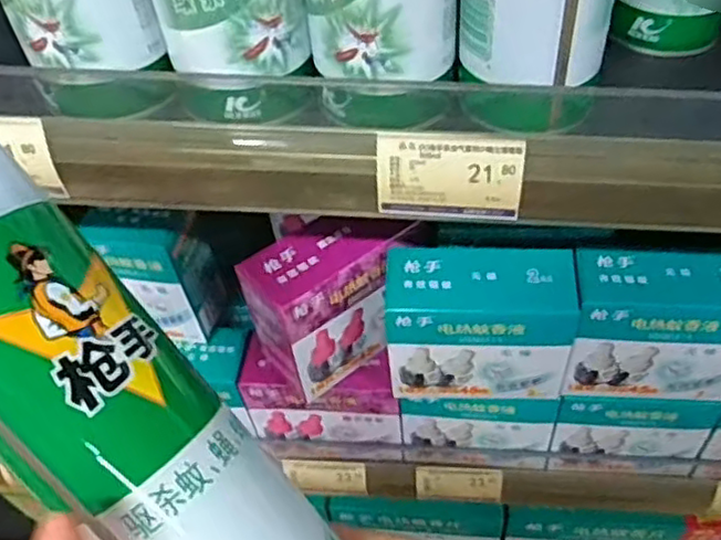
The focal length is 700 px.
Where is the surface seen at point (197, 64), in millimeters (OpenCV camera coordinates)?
(-69, -88, 320)

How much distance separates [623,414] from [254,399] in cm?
26.1

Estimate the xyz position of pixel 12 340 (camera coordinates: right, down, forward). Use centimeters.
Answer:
(-10.0, 2.1, 21.4)

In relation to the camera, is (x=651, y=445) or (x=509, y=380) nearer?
(x=509, y=380)

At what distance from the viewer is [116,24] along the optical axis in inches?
12.45

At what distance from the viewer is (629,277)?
1.281ft

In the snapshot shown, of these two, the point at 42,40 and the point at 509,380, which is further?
the point at 509,380

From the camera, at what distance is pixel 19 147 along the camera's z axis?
0.338m

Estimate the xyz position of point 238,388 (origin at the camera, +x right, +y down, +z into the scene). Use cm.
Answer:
(-8.4, 8.4, 49.5)

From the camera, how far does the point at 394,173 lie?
0.317 m

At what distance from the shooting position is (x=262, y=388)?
0.492 m

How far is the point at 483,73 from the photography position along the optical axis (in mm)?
305

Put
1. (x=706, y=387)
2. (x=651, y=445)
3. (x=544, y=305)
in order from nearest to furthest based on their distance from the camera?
(x=544, y=305), (x=706, y=387), (x=651, y=445)

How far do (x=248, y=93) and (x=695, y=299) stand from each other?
0.266 m

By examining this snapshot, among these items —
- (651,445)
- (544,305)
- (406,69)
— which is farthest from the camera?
(651,445)

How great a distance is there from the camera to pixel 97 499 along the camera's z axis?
0.222 meters

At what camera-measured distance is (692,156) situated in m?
0.295

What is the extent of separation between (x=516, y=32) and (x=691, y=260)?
0.191m

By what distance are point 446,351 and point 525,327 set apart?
2.11 inches

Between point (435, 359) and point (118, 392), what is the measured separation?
0.237 m

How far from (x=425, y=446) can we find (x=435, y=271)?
0.185m

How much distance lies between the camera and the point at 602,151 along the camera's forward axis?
29.6 centimetres

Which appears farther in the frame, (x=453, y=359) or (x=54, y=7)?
(x=453, y=359)
